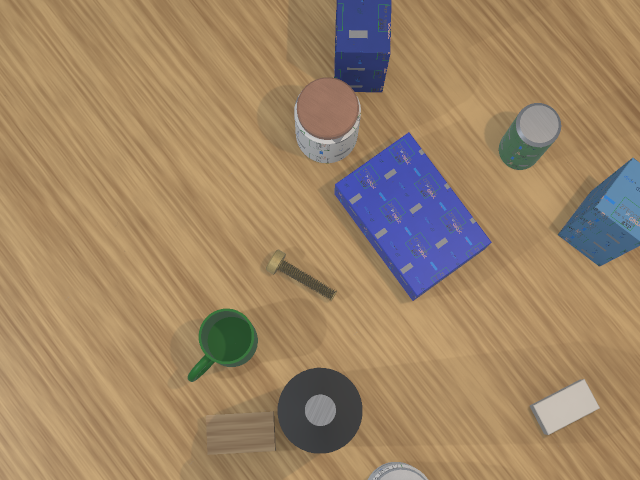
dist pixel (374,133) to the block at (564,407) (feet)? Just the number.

1.4

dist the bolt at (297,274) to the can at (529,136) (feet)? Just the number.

1.1

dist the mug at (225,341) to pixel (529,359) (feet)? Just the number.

1.2

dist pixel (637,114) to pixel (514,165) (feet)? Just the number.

0.6

